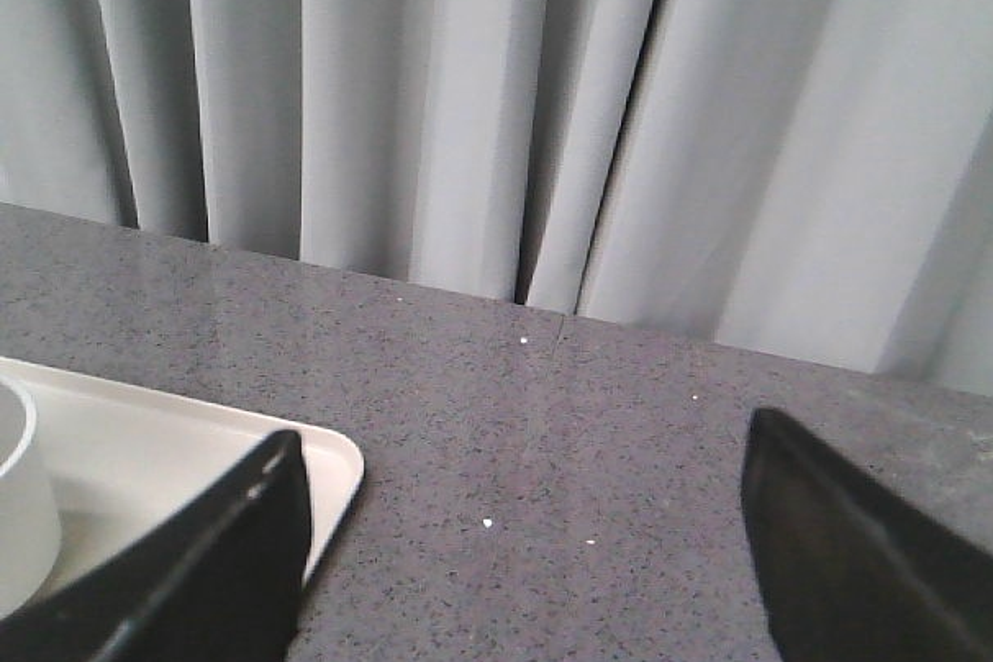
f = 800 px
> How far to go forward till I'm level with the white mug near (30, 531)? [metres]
0.199
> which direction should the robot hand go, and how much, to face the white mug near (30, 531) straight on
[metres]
0.224 to the left, 0.172 down
